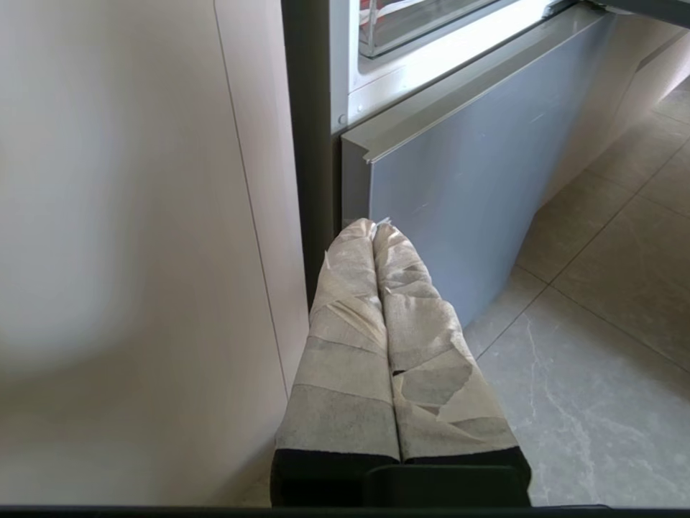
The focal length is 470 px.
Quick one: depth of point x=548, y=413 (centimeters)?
116.5 centimetres.

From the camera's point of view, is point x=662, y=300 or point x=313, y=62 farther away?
Point x=662, y=300.

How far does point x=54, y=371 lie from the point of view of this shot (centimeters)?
44.3 centimetres.

